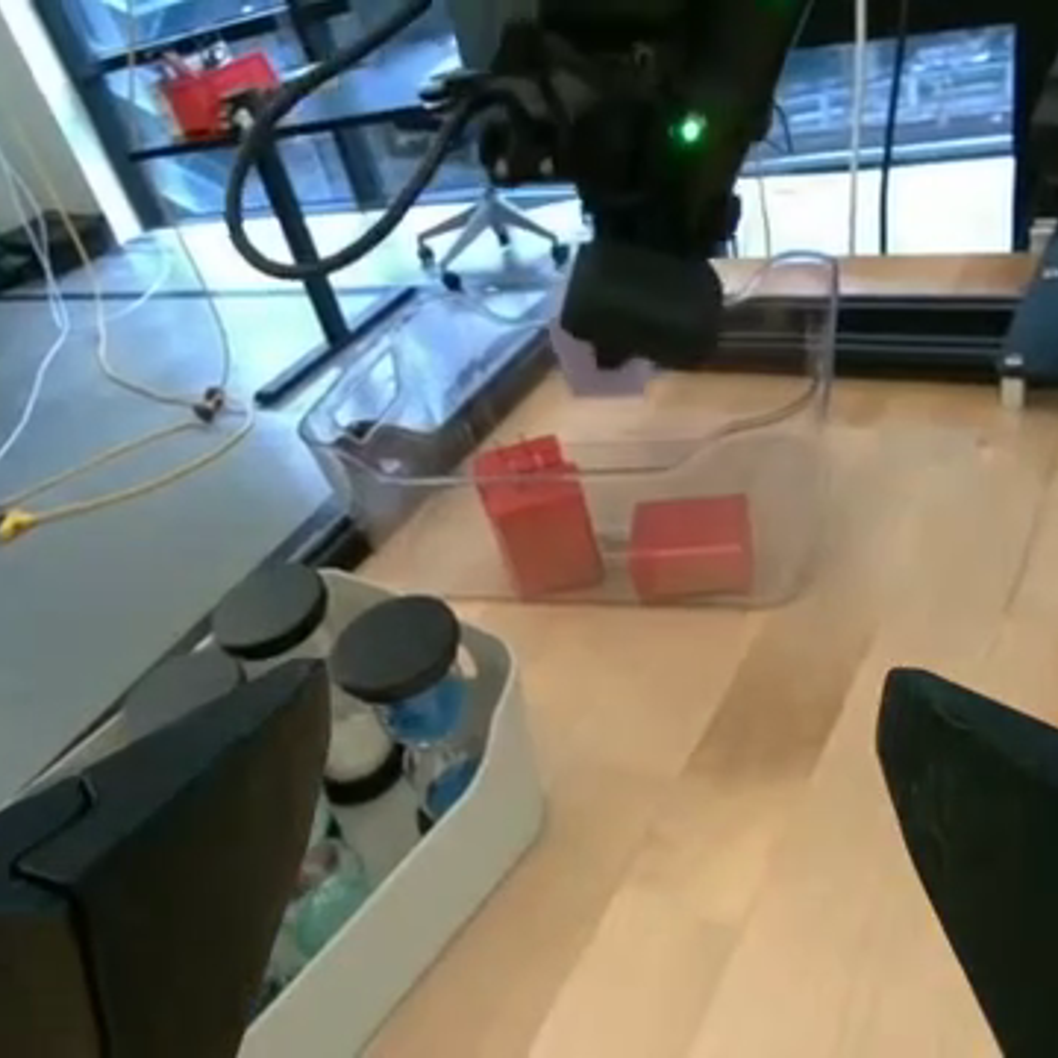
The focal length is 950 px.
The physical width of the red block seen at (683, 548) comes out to 2 in.
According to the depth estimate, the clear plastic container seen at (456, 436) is 25 in from the camera.
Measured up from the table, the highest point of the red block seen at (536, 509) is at 3 in.
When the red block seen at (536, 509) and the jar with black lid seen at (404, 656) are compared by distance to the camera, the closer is the jar with black lid.
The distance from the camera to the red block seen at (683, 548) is 17 in.
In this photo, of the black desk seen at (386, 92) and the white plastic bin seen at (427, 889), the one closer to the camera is the white plastic bin.
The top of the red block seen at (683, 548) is 2 in above the table.
